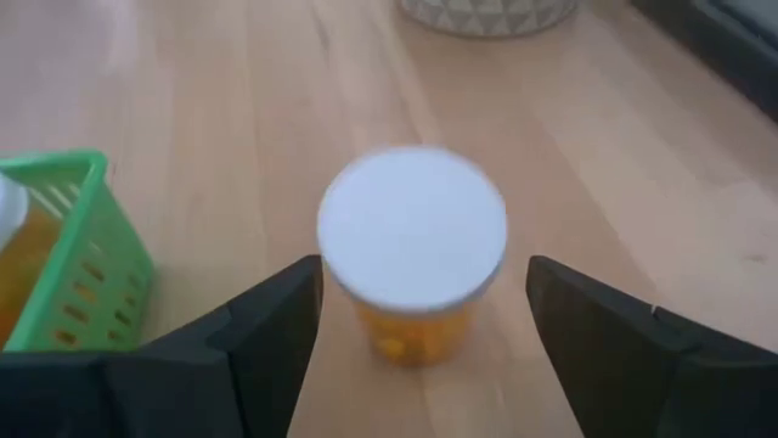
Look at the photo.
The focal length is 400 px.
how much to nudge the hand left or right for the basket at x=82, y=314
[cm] left: 10.0cm
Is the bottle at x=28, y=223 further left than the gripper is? yes
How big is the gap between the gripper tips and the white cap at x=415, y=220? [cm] ~2.5cm
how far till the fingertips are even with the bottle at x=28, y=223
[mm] ~8mm
